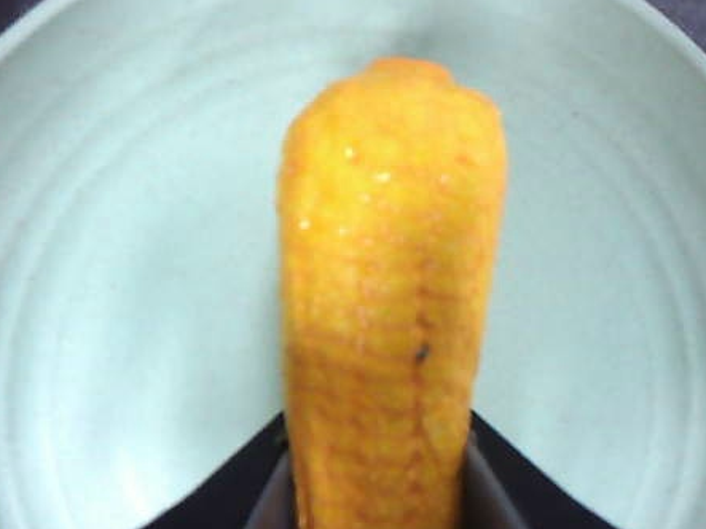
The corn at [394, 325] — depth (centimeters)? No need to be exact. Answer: 10 centimeters.
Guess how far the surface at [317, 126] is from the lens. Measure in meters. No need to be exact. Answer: 0.11 meters.
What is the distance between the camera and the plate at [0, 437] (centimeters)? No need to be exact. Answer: 15 centimeters.
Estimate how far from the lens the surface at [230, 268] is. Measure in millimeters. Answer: 158 millimeters.
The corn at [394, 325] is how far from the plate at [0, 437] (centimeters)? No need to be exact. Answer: 9 centimeters.
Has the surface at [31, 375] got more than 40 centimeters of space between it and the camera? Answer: No.
